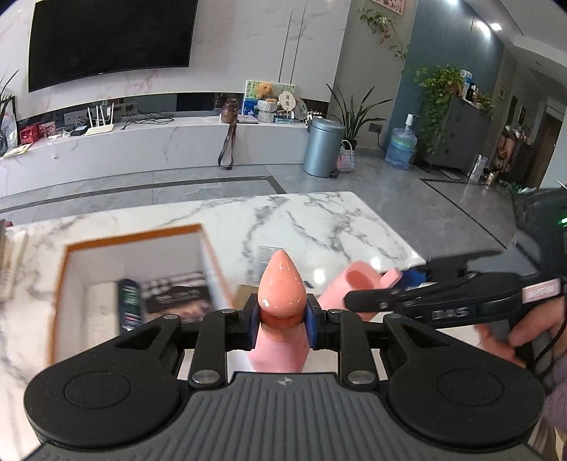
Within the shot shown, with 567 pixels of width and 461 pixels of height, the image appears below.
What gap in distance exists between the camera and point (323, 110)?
2006 mm

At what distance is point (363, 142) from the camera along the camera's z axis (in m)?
2.38

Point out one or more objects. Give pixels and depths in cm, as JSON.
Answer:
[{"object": "pink cup", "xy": [354, 280], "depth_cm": 25.4}, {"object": "checked packet", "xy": [177, 294], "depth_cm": 35.9}, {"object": "orange box", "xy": [135, 238], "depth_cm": 32.9}, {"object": "marble table", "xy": [319, 220], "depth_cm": 63.9}, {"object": "white carton", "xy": [99, 312], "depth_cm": 29.5}, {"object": "dark bottle", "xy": [129, 301], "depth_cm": 32.0}]

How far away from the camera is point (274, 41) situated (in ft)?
4.94

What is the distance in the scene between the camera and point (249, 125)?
1.64 m

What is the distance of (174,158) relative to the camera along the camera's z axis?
1562mm

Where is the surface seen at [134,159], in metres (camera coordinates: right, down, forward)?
(-0.974, -0.509, 1.441)

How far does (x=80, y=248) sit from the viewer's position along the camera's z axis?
29.0 centimetres

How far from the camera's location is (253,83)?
1643 millimetres

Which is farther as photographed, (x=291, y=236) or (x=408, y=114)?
(x=408, y=114)

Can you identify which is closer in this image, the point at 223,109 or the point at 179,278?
the point at 179,278

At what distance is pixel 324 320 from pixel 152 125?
175.7 centimetres

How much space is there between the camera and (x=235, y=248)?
20.08 inches

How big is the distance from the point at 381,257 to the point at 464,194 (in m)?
2.52

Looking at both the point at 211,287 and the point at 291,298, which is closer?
the point at 291,298

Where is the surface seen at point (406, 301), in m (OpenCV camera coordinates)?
(0.091, 0.048, 0.182)

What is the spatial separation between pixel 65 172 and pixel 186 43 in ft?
3.75

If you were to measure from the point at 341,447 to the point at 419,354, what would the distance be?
0.04 m
